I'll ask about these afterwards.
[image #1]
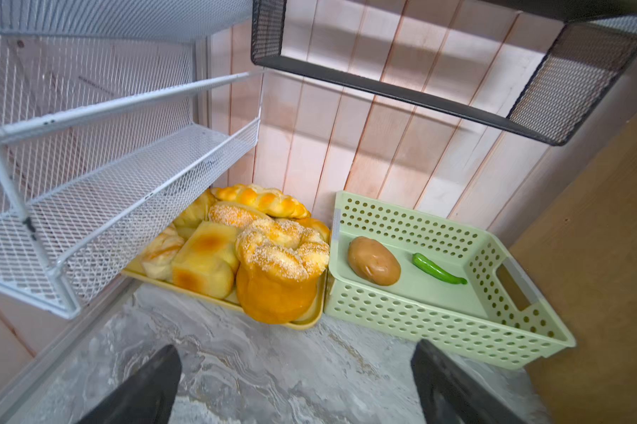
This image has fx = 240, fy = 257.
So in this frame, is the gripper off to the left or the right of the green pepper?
left

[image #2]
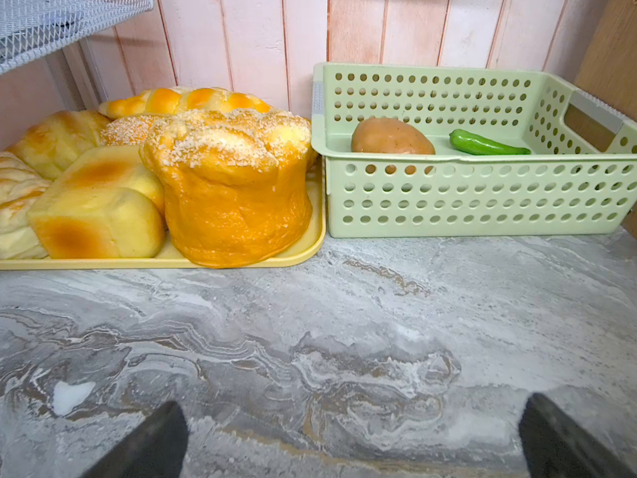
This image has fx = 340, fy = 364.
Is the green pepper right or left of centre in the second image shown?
right

